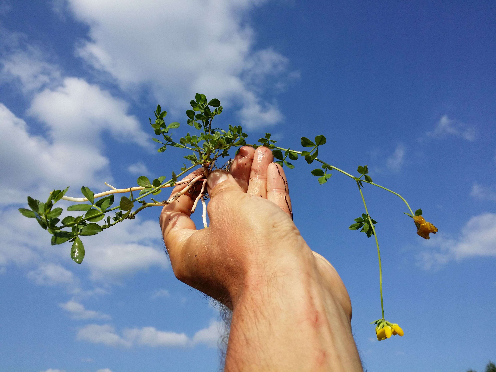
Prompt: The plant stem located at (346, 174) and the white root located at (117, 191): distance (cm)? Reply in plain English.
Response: From the plant stem located at (346, 174) to the white root located at (117, 191) it is 17.9 cm.

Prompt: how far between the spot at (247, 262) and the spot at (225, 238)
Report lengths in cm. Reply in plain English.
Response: Measured point to point, the spot at (247, 262) and the spot at (225, 238) are 2.6 cm apart.

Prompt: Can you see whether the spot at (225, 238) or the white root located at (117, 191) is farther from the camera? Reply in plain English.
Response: Between the spot at (225, 238) and the white root located at (117, 191), the greater distance from the camera belongs to the white root located at (117, 191).

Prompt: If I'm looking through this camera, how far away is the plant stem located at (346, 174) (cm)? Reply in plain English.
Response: The distance from the camera to the plant stem located at (346, 174) comes out to 31.3 cm.

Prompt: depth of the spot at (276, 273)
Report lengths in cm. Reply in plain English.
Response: In this image, the depth of the spot at (276, 273) is roughly 21.4 cm.

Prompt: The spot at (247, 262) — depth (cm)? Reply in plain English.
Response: In this image, the depth of the spot at (247, 262) is roughly 22.7 cm.

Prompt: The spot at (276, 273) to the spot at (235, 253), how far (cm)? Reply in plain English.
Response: Straight-line distance, the spot at (276, 273) to the spot at (235, 253): 3.3 cm.

